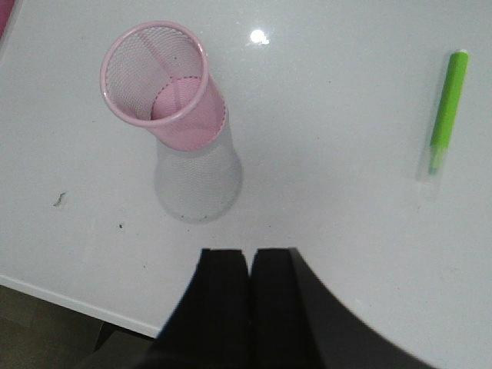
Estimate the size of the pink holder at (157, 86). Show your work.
Real span ≈ 12.0 cm
Edge pixels: (136, 26), (183, 150)
Apparent span = √((183 − 136)² + (150 − 26)²) = 133 px
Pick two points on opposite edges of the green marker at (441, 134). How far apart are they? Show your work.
Real span ≈ 12.4 cm
Edge pixels: (430, 181), (461, 50)
Apparent span = √((461 − 430)² + (181 − 50)²) = 135 px
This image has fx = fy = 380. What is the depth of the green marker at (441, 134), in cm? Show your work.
Depth = focal length × real span ÷ apparent span = 380 × 12.4 ÷ 135 = 34.9 cm
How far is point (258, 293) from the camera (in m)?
0.093
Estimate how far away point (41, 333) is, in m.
1.142
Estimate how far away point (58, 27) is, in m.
0.443
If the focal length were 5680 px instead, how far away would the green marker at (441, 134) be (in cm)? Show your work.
Depth = focal length × real span ÷ apparent span = 5680 × 12.4 ÷ 135 = 521.7 cm
